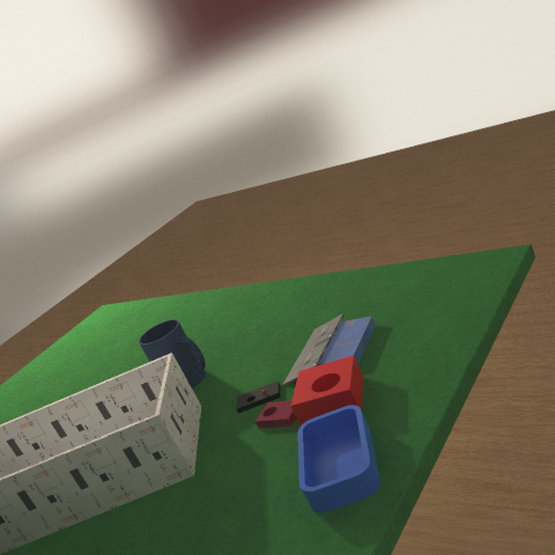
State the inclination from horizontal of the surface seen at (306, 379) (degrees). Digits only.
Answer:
1
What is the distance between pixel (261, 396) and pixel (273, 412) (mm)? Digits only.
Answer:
56
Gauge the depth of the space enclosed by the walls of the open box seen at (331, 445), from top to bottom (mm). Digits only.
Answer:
27
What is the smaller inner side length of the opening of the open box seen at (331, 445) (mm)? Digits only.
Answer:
77
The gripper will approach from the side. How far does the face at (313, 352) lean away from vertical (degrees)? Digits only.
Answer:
73
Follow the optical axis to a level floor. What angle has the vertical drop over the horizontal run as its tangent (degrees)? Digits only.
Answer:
19
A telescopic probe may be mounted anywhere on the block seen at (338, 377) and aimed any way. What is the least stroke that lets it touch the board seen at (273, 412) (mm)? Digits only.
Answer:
5
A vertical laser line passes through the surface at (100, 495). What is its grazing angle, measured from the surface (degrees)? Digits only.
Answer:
0
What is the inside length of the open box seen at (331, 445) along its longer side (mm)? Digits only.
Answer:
136
